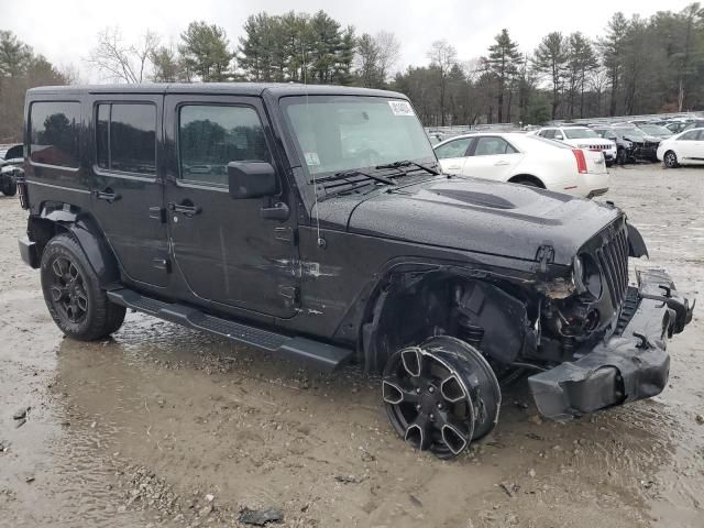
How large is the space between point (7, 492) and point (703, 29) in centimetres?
8214

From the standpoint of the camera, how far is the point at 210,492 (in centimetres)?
315

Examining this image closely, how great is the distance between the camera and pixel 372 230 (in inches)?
131

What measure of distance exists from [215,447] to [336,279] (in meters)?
1.22

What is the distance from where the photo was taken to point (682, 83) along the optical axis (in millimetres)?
66562

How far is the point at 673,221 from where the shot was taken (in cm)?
1032

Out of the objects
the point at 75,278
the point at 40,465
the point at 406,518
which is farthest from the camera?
the point at 75,278

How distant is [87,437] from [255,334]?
3.93 ft

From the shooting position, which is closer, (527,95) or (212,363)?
(212,363)

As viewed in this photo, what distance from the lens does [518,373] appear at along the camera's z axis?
3705 millimetres

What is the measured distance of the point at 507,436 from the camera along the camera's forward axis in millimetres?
3627

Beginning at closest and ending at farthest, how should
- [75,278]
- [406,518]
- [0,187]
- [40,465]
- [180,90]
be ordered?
[406,518] < [40,465] < [180,90] < [75,278] < [0,187]

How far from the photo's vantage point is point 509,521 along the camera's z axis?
2863mm

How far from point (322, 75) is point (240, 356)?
708cm

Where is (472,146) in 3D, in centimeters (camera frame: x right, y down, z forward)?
(214, -208, 1076)

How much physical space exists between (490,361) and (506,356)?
0.70 ft

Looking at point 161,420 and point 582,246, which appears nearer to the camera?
point 582,246

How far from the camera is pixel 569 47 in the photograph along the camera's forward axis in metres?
70.6

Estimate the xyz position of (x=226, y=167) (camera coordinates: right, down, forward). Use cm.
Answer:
(-82, -63, 394)

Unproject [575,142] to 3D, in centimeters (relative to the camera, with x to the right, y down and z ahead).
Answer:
(731, -397, 1980)

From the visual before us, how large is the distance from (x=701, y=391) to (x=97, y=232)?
463cm

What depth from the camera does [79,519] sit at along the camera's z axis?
2.99 meters
